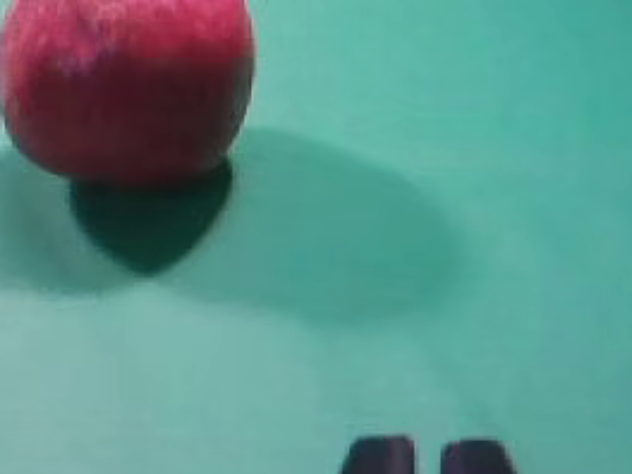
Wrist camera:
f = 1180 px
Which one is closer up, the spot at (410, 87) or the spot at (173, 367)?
The spot at (173, 367)

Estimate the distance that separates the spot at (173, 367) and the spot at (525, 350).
Around 9.9 centimeters

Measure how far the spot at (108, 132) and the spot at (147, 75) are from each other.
Around 2.1 centimeters

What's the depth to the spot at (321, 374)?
Around 33.1 centimeters

